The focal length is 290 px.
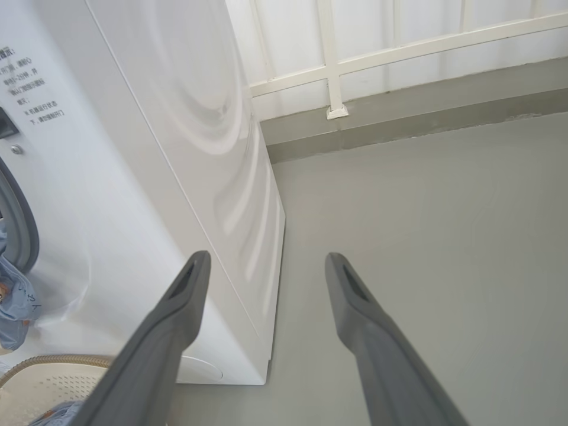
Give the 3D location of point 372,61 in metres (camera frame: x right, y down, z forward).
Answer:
(0.212, -0.364, 0.710)

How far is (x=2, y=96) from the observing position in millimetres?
140

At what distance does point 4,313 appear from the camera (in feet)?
0.90

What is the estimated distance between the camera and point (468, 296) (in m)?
0.42

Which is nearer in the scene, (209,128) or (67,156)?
(67,156)

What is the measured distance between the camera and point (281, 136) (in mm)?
774

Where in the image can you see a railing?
[330, 59]

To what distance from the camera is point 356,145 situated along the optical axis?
2.479 ft

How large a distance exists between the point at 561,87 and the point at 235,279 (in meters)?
0.84

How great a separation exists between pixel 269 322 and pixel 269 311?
0.61 inches

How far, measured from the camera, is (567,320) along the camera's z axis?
0.37 m

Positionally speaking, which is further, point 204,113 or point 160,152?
point 204,113

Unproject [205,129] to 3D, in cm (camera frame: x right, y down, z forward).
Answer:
(-7.8, -8.2, 28.2)

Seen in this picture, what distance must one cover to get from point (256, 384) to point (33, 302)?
0.935 feet

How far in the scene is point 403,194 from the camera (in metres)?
0.61

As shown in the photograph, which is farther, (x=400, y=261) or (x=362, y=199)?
(x=362, y=199)

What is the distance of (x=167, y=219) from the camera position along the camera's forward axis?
0.681 feet

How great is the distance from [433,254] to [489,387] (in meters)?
0.20
